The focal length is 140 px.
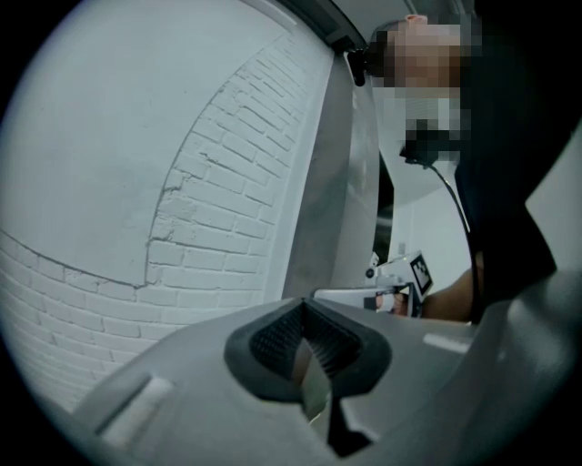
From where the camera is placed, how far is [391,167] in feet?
6.790

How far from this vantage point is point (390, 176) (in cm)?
222.2

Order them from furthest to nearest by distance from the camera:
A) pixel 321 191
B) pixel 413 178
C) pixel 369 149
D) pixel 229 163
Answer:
1. pixel 413 178
2. pixel 369 149
3. pixel 321 191
4. pixel 229 163

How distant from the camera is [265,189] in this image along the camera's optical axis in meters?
0.489

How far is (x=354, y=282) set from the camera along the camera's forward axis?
53.6cm

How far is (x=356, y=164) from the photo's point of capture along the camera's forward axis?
494 millimetres

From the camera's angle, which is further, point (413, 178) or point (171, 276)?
point (413, 178)

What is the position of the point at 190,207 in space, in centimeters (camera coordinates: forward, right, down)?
(32.7, -28.8, -6.3)

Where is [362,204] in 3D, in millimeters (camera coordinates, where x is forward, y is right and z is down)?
(539, 288, -111)

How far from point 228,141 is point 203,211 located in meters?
0.243

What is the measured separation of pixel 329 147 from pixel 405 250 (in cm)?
259.7

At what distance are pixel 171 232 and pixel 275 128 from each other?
0.533 meters

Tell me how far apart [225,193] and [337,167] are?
0.410 m

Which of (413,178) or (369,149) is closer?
(369,149)

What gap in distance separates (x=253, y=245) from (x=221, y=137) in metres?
0.376

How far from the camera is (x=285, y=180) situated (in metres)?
0.551

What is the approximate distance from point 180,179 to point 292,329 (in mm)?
428

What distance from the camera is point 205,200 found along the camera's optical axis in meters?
0.353

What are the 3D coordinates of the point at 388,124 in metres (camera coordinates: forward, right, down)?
(1.299, 1.230, -1.384)

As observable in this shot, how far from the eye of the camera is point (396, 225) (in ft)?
7.713

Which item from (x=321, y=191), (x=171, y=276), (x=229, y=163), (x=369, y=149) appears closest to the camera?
(x=171, y=276)

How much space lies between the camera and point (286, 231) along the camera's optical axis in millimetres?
550

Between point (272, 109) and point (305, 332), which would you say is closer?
point (305, 332)
